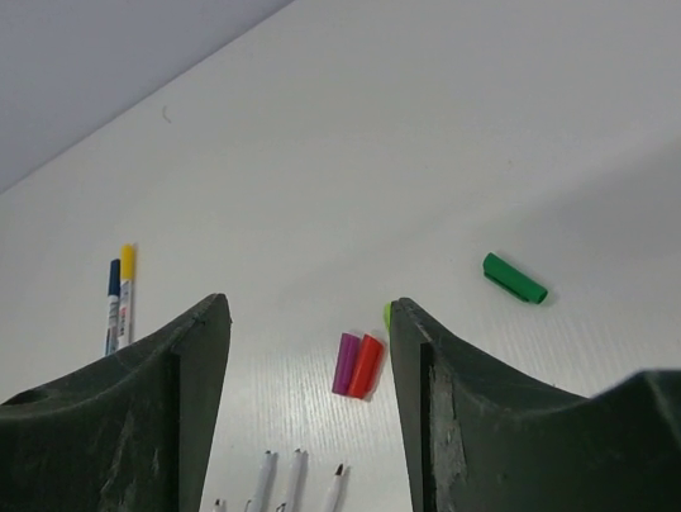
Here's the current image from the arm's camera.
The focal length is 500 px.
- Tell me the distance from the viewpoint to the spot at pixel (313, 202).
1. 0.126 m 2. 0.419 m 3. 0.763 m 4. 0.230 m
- 2
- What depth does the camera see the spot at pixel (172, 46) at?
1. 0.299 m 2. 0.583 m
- 2
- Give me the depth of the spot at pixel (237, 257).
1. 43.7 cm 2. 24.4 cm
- 1
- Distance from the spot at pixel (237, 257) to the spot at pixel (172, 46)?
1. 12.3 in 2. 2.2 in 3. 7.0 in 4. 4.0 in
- 1
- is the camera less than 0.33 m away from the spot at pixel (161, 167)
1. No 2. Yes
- 1
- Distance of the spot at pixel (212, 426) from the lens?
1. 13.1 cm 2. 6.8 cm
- 1
